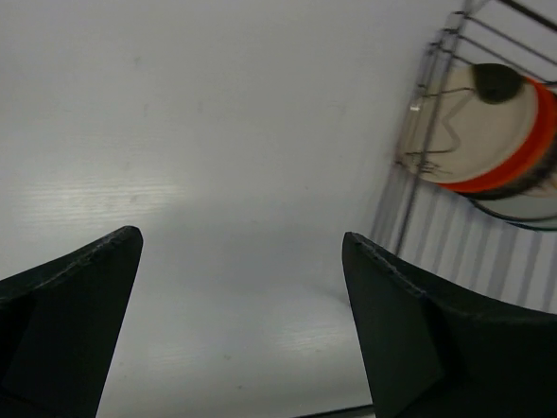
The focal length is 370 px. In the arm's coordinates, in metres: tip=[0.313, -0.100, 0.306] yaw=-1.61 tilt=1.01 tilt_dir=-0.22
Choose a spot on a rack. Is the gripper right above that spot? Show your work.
Rack: at (431, 226)
Where the gripper would land: (180, 230)
Offset right in the picture ≈ 0.324 m
Offset up in the picture ≈ 0.007 m
Picture right, in the arm's axes = (cos(yaw), sin(yaw)) = (cos(-1.61), sin(-1.61)) = (-0.039, -0.999)
Picture up, in the arm's axes = (-sin(yaw), cos(yaw)) = (0.999, -0.039)
Move = offset right × picture right + offset up × picture up = 0.324 × (-0.039, -0.999) + 0.007 × (0.999, -0.039) = (-0.006, -0.324) m
New position = tip + move = (0.313, -0.100) + (-0.006, -0.324) = (0.307, -0.424) m
Length of the move = √((-0.006)² + (-0.324)²) = 0.324 m
Lined up (within 0.02 m)? 0.324 ≥ 0.02, so no
